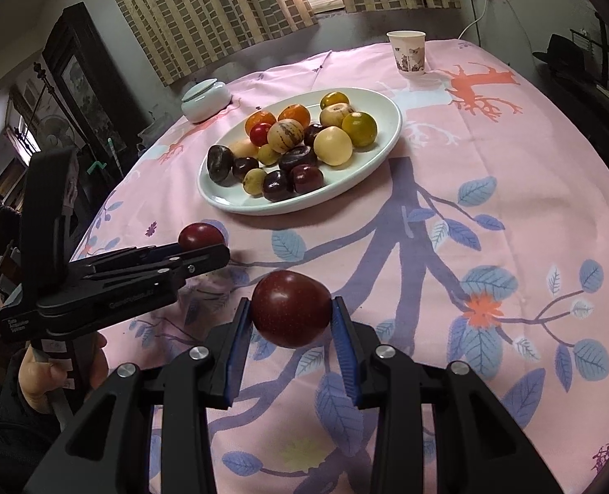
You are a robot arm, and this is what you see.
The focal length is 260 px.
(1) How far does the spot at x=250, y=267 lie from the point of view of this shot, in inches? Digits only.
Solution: 8.7
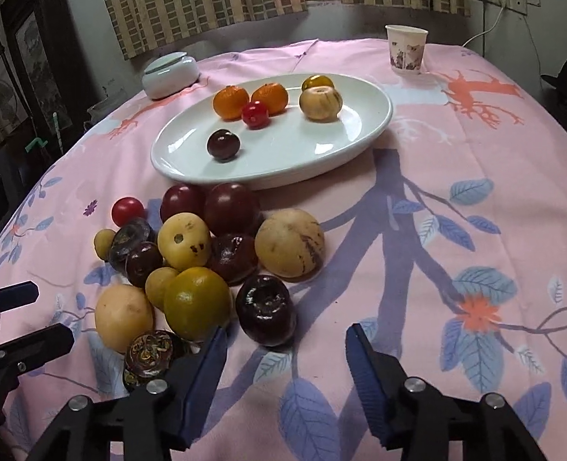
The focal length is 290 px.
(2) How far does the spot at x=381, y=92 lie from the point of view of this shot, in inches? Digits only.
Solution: 10.6
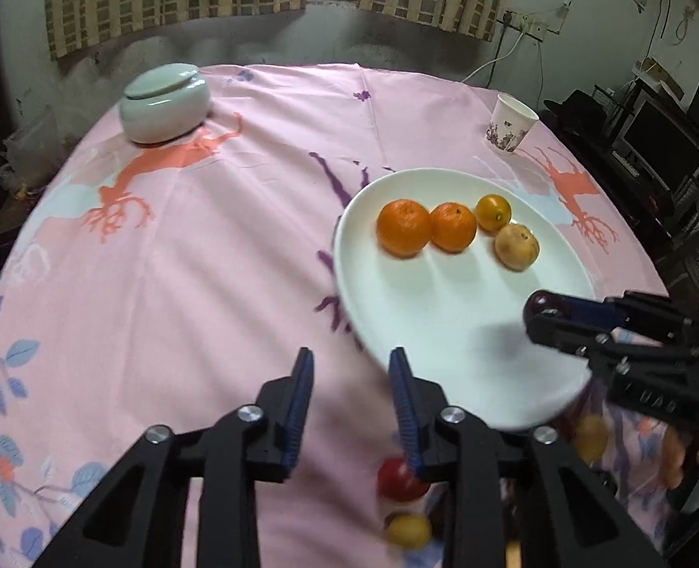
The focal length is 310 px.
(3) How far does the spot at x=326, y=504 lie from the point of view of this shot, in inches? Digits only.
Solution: 6.2
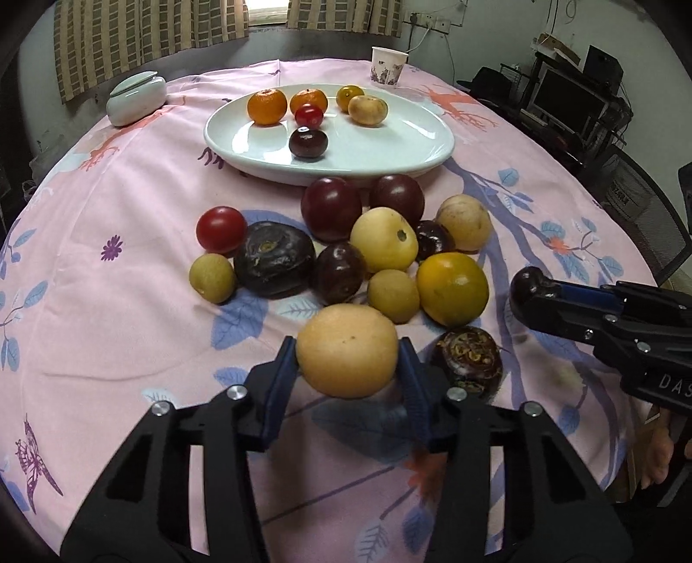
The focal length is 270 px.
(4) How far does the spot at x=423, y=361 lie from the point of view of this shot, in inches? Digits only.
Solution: 5.0
